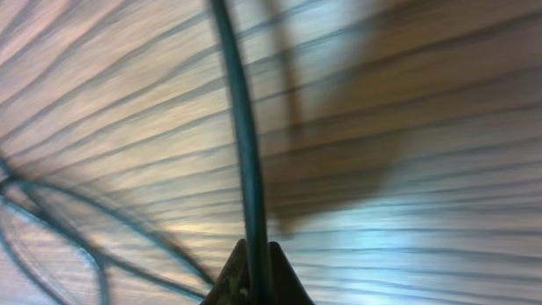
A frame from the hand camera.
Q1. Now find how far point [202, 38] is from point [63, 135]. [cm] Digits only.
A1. 7.9

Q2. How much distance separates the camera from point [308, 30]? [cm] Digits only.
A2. 6.7

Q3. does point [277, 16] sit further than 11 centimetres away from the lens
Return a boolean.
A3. false

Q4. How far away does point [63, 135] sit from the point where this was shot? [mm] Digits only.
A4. 113

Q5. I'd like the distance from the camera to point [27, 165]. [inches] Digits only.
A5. 5.2

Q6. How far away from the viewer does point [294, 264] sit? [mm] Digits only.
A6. 110

